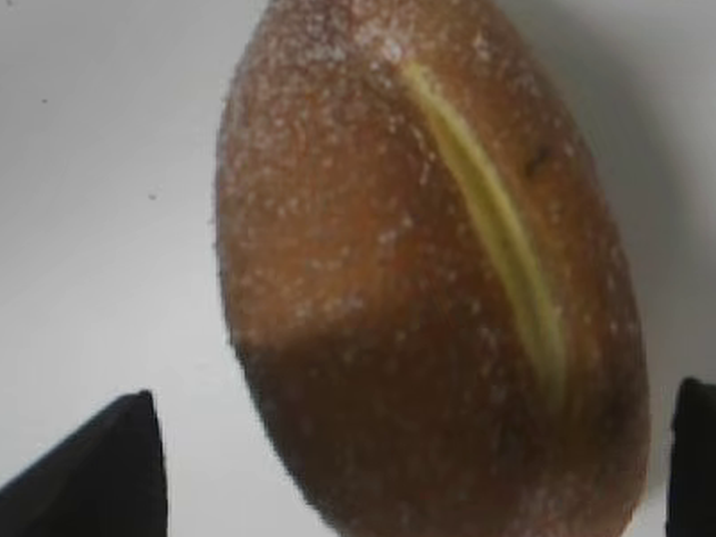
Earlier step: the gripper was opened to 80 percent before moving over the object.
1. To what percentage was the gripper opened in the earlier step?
It was opened to 80 percent.
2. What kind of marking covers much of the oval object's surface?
It is speckled with a pale, powdery dusting.
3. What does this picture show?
A close view of a brown, oval, bread-like object with a pale yellow streak along it, resting on a white surface with dark gripper tips at the lower edges.
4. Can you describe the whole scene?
A large brown oval object that looks like a bread roll fills the middle of the view, with a yellowish streak on top and pale specks over it. It lies on a plain whitish surface with a few tiny dark specks. Dark gripper tips show at the lower left and lower right, and the lower part of the object is in shadow.
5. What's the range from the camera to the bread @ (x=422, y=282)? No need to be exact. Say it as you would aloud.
One hundred nine millimetres.
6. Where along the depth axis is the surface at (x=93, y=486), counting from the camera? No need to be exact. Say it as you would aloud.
Ninety-eight millimetres.
